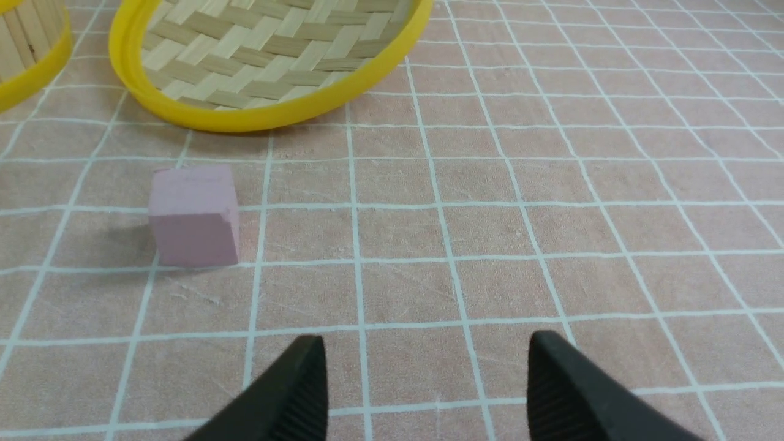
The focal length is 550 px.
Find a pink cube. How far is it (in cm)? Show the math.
Position in the image: (194, 210)
Edge pixels: (191, 167), (196, 267)
Size in the image = √((196 − 191)² + (267 − 167)²) = 100 px
Physical size ≈ 4.8 cm
Distance = focal length × physical size / size in the image = 550 × 4.8 / 100 = 26.4 cm
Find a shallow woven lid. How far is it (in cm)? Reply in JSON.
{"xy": [241, 54], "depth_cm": 38.8}
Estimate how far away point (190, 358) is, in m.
0.233
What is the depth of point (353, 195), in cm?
31.2
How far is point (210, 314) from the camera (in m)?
0.249
